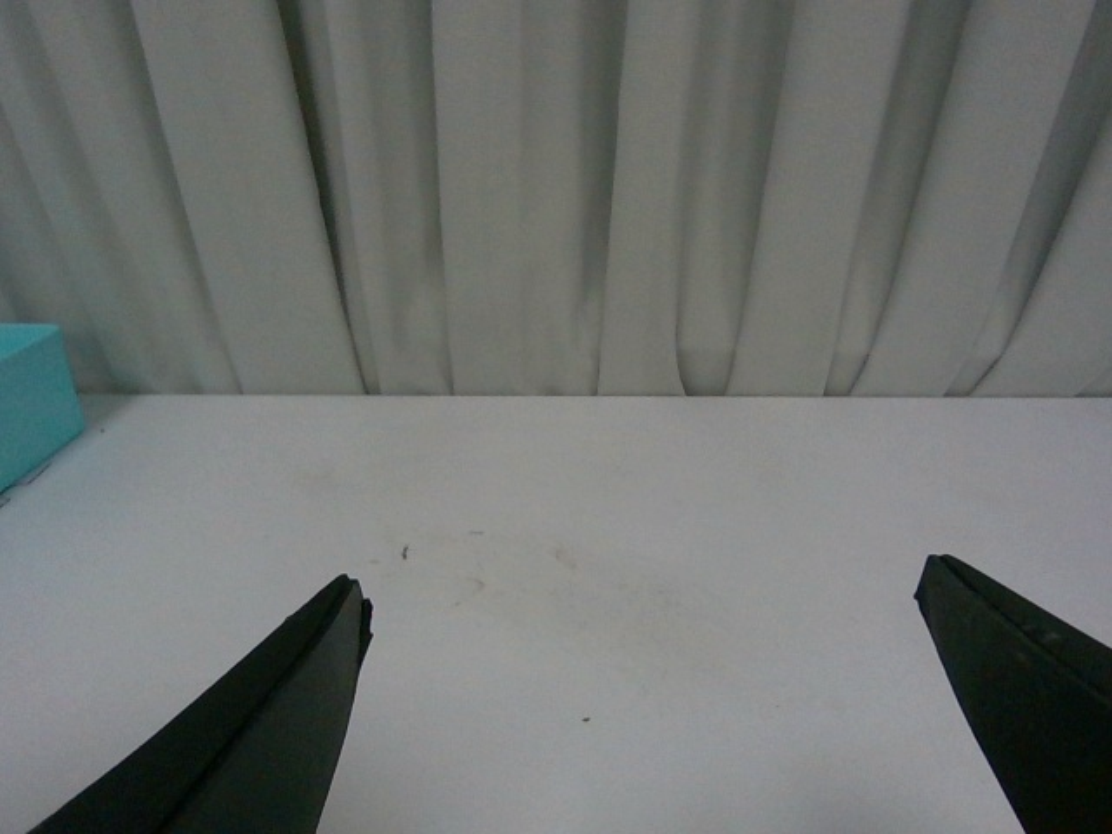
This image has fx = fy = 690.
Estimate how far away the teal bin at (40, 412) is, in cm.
57.5
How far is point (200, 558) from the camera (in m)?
0.484
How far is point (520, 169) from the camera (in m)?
0.540
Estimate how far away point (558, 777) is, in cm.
34.5
